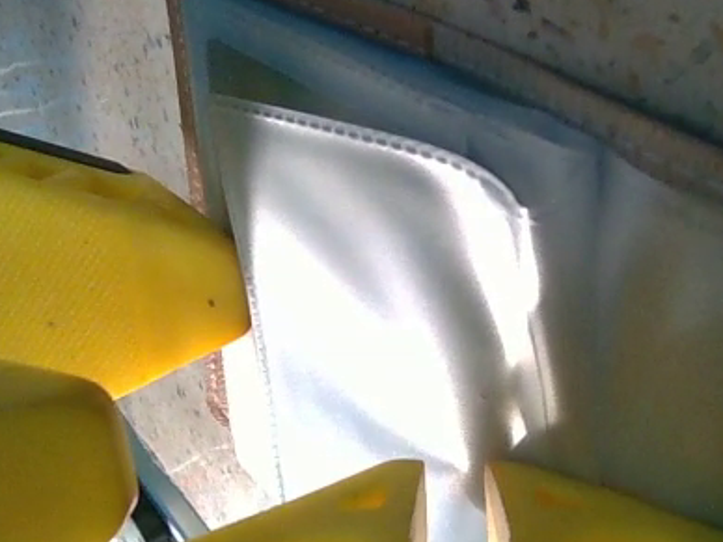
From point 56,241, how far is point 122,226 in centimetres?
1.0

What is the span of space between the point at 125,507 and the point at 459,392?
0.123 feet

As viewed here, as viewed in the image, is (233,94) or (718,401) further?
(233,94)

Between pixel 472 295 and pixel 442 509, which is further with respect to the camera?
pixel 442 509

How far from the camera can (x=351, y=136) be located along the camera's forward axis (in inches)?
3.34

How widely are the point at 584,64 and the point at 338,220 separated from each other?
0.128 ft

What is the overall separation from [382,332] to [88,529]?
1.58 inches

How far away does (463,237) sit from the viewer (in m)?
0.076

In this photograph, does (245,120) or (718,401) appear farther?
(245,120)

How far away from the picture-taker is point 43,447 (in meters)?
0.067

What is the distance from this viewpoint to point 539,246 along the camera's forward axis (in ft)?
0.229

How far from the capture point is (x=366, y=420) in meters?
0.108

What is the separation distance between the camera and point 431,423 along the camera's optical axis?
95mm

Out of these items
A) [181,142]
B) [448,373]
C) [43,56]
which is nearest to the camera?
[448,373]

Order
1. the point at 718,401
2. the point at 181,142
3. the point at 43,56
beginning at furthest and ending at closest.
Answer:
1. the point at 43,56
2. the point at 181,142
3. the point at 718,401

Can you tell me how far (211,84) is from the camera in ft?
0.362

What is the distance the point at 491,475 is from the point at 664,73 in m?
0.052

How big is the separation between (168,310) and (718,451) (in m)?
0.084

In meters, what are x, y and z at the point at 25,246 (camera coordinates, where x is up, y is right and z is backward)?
(0.004, -0.051, -0.118)

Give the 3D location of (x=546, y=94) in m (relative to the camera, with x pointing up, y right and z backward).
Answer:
(0.017, 0.018, -0.067)

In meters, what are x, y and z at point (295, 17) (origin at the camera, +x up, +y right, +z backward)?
(0.033, -0.008, -0.093)

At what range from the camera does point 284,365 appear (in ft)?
0.395

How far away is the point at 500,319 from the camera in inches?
3.05
